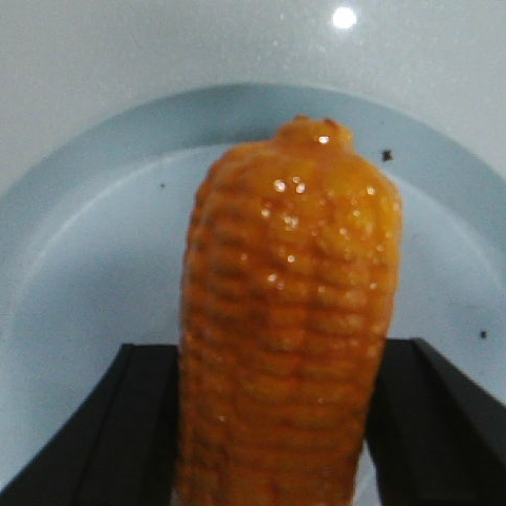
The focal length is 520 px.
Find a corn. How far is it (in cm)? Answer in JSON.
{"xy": [292, 258], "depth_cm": 8.6}
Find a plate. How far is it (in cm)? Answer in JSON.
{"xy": [67, 273], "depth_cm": 15.3}
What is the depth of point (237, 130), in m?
0.151
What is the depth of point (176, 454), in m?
0.100
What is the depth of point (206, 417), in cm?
9.5
